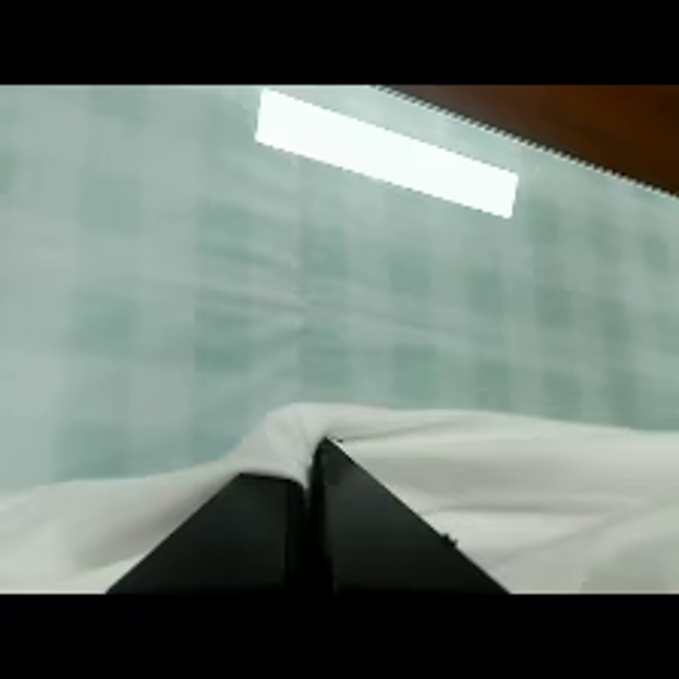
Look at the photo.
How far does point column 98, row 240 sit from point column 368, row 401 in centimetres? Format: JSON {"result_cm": 21}
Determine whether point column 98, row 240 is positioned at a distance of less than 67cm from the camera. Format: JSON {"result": true}
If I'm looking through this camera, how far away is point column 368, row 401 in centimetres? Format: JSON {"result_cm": 52}
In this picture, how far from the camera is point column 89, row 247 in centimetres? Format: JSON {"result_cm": 45}
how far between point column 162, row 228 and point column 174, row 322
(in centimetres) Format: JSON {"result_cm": 6}
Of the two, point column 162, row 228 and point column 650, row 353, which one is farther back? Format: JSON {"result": "point column 650, row 353"}
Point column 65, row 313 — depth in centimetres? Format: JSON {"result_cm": 43}
